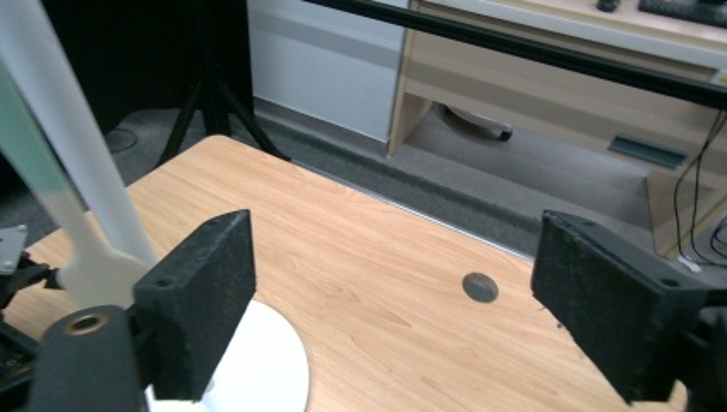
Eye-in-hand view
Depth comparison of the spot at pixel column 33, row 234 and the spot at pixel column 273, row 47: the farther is the spot at pixel column 273, row 47.
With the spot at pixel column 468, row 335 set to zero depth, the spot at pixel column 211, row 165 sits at 0.19 m.
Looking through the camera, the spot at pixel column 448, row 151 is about 1.80 m away.
